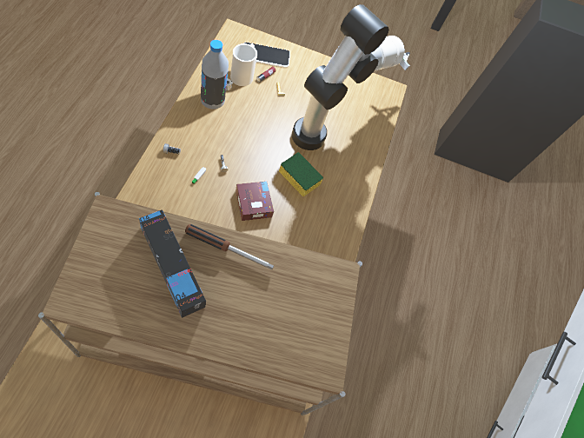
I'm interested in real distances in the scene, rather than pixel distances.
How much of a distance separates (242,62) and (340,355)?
854mm

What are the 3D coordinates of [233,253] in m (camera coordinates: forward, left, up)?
(0.818, 0.101, -0.059)

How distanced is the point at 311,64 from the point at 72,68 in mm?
1385

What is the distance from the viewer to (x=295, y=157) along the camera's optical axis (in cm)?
125.1

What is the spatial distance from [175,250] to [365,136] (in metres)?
0.779

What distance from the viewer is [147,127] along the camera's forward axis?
2.174 m

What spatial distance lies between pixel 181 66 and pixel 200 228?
1.801 metres

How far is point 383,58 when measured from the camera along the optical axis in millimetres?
1193

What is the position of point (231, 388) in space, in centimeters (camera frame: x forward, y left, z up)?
(97.7, 12.4, -34.7)

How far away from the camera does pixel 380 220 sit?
7.155ft

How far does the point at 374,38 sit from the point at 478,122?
128.9cm

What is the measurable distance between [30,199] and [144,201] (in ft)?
3.401

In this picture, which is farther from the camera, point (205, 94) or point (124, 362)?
point (205, 94)

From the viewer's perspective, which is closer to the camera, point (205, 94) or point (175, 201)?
point (175, 201)

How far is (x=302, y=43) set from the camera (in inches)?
102.92

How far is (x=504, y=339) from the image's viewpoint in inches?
79.84

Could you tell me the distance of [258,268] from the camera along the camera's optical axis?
0.814 meters

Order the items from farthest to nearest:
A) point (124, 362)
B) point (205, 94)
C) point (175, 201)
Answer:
point (205, 94) → point (175, 201) → point (124, 362)

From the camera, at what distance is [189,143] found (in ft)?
4.106

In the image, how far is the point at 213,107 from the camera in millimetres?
1313

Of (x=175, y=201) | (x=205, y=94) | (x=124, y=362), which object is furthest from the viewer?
(x=205, y=94)

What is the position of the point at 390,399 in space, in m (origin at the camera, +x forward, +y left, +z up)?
(1.822, -0.365, -0.671)
